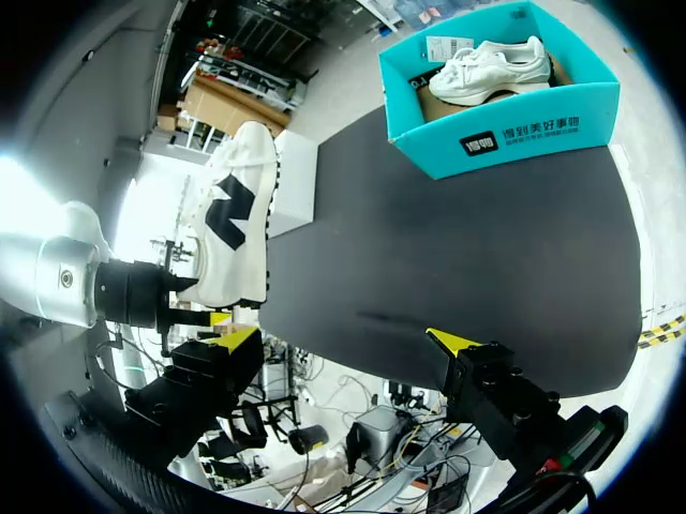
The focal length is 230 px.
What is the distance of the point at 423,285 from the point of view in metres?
0.41

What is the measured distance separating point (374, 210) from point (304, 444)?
184.3cm

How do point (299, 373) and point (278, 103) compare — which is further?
point (278, 103)

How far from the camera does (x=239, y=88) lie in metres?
2.40

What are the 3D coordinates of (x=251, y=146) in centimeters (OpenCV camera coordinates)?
(-12.9, -14.8, 27.1)

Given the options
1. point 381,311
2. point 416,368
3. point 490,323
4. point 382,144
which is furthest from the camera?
point 382,144

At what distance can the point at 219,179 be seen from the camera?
0.26 meters

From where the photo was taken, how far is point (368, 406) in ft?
4.20

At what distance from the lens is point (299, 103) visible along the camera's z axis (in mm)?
2864

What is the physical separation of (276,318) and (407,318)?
55.4cm

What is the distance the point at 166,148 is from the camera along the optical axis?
3399mm

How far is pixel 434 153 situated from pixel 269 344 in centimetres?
230.6

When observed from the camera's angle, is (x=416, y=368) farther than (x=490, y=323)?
Yes

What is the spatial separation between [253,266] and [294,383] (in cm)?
206.3

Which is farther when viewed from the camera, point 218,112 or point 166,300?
point 218,112

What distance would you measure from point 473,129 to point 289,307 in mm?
711

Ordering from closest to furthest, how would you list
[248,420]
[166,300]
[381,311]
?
1. [166,300]
2. [381,311]
3. [248,420]

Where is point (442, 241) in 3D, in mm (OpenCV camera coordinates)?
(180, -21, 394)

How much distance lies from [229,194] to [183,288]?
135mm

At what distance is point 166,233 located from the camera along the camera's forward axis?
3522 millimetres

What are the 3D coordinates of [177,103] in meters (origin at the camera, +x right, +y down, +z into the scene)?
(-3.118, -2.792, 2.649)

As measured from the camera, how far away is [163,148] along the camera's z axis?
3347 mm

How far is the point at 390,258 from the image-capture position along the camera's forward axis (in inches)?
18.68
